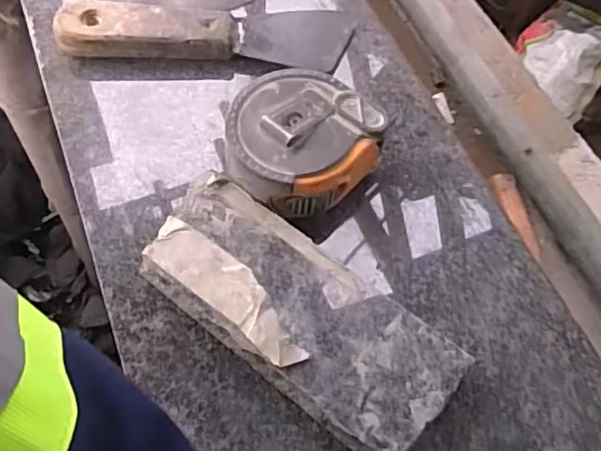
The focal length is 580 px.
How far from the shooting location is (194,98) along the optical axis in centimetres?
33.0

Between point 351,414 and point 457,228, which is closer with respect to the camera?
point 351,414

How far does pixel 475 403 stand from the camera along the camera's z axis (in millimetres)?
261

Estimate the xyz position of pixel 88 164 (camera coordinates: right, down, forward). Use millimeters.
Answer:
(-114, -32, 301)

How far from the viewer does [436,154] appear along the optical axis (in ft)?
1.070

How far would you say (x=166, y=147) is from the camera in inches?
12.31

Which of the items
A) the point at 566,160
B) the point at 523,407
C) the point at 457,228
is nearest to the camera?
the point at 523,407

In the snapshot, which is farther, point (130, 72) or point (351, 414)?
point (130, 72)

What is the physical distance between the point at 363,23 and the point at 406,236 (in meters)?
0.147

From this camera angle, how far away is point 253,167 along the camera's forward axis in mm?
266

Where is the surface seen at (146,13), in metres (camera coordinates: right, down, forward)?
(-0.089, -0.122, 0.333)

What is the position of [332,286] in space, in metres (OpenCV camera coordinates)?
(0.013, 0.027, 0.262)

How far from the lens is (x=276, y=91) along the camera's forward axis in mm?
288

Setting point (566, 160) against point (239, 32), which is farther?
point (566, 160)

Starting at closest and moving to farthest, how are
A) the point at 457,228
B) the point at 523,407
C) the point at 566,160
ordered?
the point at 523,407 → the point at 457,228 → the point at 566,160

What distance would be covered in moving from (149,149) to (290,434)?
165 mm

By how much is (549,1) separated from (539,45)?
216mm

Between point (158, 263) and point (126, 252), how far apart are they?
1.23 inches

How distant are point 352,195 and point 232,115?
0.076 m

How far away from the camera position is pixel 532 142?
787 mm

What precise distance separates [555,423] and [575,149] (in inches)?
27.31

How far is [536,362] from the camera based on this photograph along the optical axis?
0.902 feet

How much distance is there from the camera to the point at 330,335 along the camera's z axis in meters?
0.251
